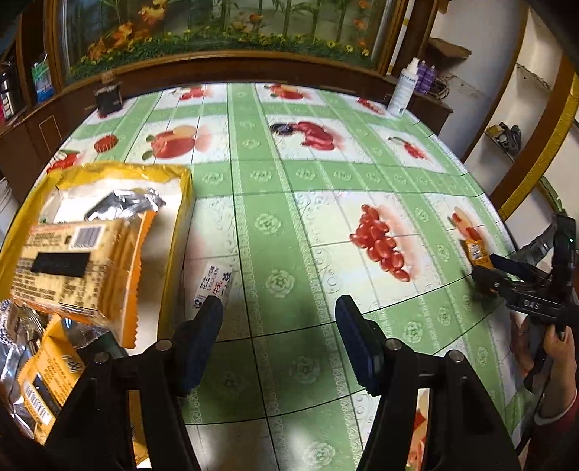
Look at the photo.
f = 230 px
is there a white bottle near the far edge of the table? yes, a white bottle is standing near the far edge on the right.
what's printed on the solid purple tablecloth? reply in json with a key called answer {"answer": "the tablecloth isn't solid purple, it's green and white checked, with fruit and flowers printed on it"}
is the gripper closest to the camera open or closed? open, with its jaws apart
Identify the one closer to the camera: the small white candy pack seen at (213,284) or the point at (306,162). the small white candy pack seen at (213,284)
